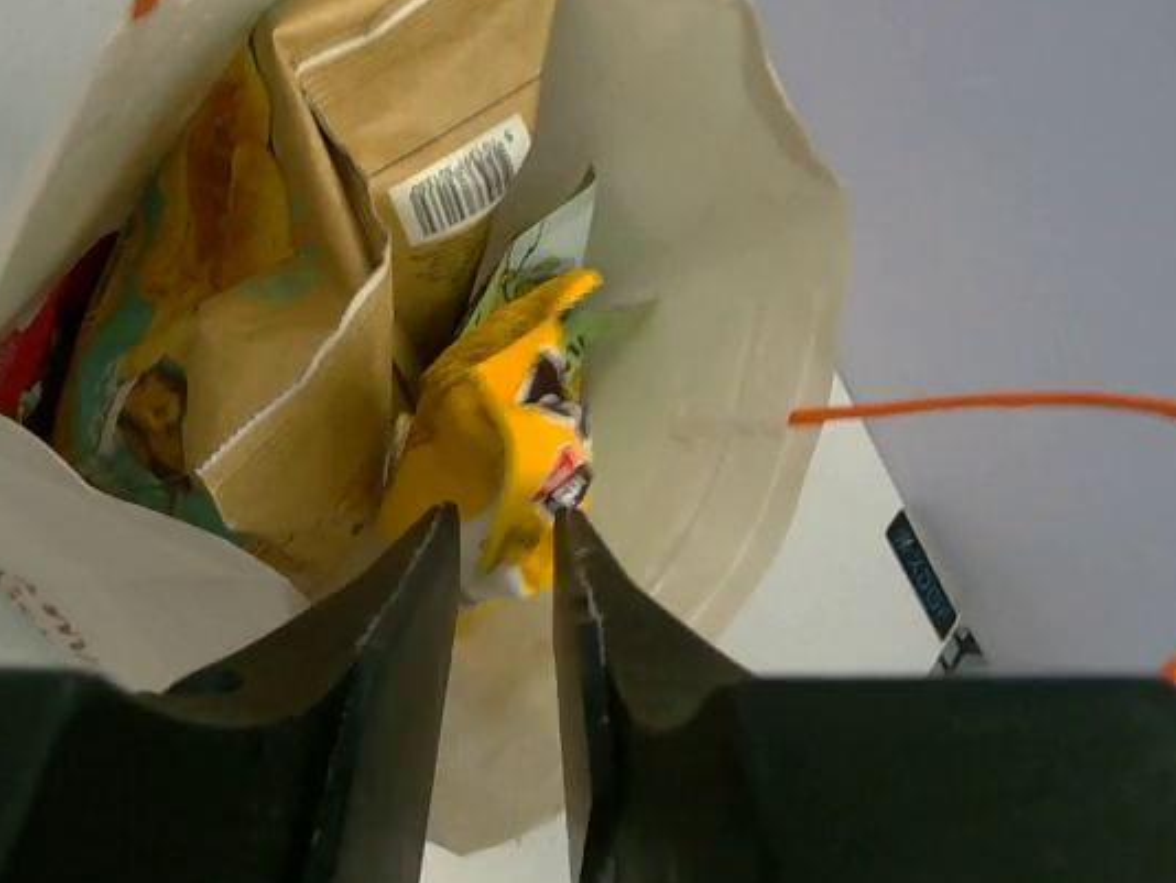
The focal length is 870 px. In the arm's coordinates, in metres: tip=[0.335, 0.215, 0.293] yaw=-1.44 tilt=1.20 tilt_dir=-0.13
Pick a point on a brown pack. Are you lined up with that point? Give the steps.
Brown pack: at (432, 86)
Where the gripper would land if lowered vertically: (169, 584)
Gap right in the image: about 0.005 m
Gap up in the image: about 0.116 m
Image right, in the arm's axes = (cos(yaw), sin(yaw)) = (cos(-1.44), sin(-1.44)) = (0.130, -0.991)
Image up, in the arm's axes = (-sin(yaw), cos(yaw)) = (0.991, 0.130)
Move = gap right * image right + gap up * image up = 0.005 * (0.130, -0.991) + 0.116 * (0.991, 0.130) = (0.116, 0.010) m
Goal = tip + move = (0.335, 0.215) + (0.116, 0.010) = (0.451, 0.225) m
Length of the move = sqrt(0.116^2 + 0.010^2) = 0.116 m
Lined up (within 0.02 m)? 0.116 >= 0.02, so no
